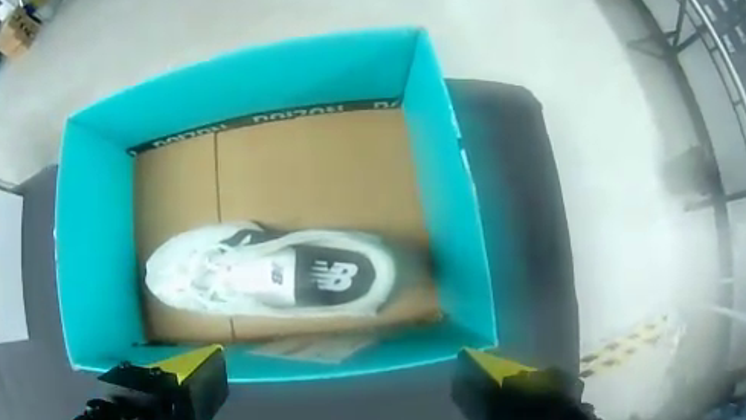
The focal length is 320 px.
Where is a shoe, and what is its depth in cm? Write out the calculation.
Location: (241, 269)
Opposite edges: (269, 315), (271, 231)
Span in pixels = √((271 − 269)² + (315 − 231)²) = 84 px
Physical span ≈ 8.2 cm
Depth = focal length × physical span / span in pixels = 320 × 8.2 / 84 = 31.2 cm
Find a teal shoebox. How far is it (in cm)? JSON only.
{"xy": [333, 72], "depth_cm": 30.9}
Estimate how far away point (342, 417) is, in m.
0.361
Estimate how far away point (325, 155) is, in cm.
39.1
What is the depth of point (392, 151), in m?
0.389
